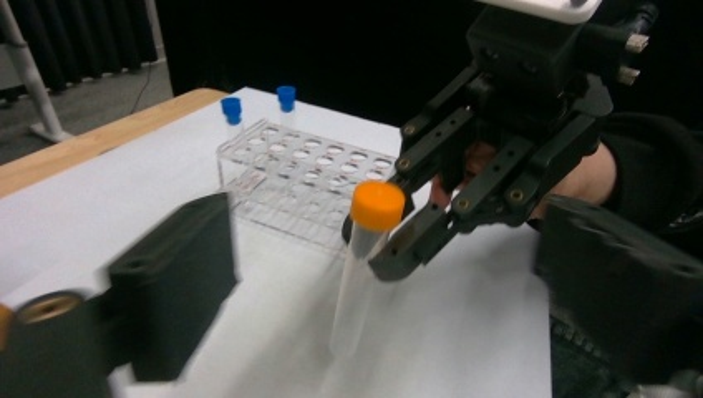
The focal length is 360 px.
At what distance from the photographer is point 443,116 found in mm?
201

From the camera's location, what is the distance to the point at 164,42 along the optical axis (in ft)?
4.311

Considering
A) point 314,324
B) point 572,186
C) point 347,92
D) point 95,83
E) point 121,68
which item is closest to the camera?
point 572,186

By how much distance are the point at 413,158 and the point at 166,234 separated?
13.3 cm

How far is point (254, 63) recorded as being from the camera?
4.290 ft

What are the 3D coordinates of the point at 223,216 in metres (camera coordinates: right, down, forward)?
(-0.032, 0.004, 0.089)

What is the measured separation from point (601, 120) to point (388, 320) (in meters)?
0.194

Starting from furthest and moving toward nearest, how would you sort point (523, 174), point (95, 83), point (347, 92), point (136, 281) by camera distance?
1. point (95, 83)
2. point (347, 92)
3. point (523, 174)
4. point (136, 281)

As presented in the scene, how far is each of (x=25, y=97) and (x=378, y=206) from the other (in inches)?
92.30

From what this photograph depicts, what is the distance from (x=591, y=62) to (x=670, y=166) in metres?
0.136

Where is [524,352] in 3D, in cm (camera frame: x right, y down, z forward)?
(13.2, 11.6, 26.8)

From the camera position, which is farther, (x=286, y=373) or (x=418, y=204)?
(x=418, y=204)

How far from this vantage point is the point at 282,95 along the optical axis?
32.7 cm

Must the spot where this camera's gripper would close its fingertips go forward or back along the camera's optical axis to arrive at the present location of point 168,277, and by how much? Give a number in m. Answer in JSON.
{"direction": "back", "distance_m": 0.043}

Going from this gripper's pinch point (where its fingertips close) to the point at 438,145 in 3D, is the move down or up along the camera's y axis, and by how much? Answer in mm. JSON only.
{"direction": "up", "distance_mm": 35}

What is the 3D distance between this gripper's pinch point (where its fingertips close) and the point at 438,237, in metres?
0.057

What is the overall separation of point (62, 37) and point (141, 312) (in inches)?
93.45

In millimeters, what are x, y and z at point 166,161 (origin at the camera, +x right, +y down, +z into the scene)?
(-216, -44, 423)

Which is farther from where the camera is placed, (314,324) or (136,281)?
(314,324)

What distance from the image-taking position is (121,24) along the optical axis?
6.615 ft

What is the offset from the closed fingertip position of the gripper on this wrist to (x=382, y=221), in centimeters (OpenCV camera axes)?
(0.2, 0.2, 2.7)

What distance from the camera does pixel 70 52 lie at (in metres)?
1.848

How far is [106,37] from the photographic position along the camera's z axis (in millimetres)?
1974

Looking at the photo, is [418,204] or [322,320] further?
[418,204]

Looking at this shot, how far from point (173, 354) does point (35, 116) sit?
2.162 meters

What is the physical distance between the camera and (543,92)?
6.51 inches

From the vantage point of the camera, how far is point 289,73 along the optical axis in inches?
48.09
